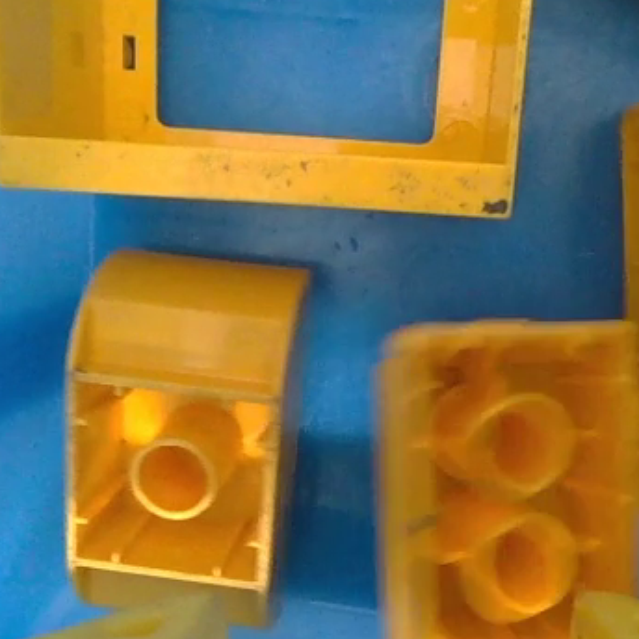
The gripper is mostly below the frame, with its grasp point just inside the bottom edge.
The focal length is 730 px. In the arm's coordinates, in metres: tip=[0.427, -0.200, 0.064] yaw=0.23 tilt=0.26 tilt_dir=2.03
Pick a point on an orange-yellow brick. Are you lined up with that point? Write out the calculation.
Orange-yellow brick: at (517, 508)
Going straight down, the gripper lands at: (400, 600)
Offset right in the image: about 0.017 m
Offset up in the image: about 0.010 m
Image right, in the arm's axes = (cos(yaw), sin(yaw)) = (cos(0.23), sin(0.23)) = (0.974, 0.228)
Image up, in the arm's axes = (-sin(yaw), cos(yaw)) = (-0.228, 0.974)
Move = offset right * image right + offset up * image up = 0.017 * (0.974, 0.228) + 0.010 * (-0.228, 0.974) = (0.014, 0.014) m
New position = tip + move = (0.427, -0.200) + (0.014, 0.014) = (0.441, -0.186) m
Length of the move = sqrt(0.014^2 + 0.014^2) = 0.01980 m
Lined up (within 0.02 m)? 0.01980 < 0.02, so yes
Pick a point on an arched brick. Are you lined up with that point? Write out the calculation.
Arched brick: at (179, 433)
Going straight down, the gripper lands at: (400, 600)
Offset right in the image: about -0.032 m
Offset up in the image: about 0.021 m
Image right, in the arm's axes = (cos(yaw), sin(yaw)) = (cos(0.23), sin(0.23)) = (0.974, 0.228)
Image up, in the arm's axes = (-sin(yaw), cos(yaw)) = (-0.228, 0.974)
Move = offset right * image right + offset up * image up = -0.032 * (0.974, 0.228) + 0.021 * (-0.228, 0.974) = (-0.036, 0.013) m
New position = tip + move = (0.427, -0.200) + (-0.036, 0.013) = (0.391, -0.187) m
Length of the move = sqrt((-0.036)^2 + 0.013^2) = 0.038 m
Lined up (within 0.02 m)? 0.038 >= 0.02, so no
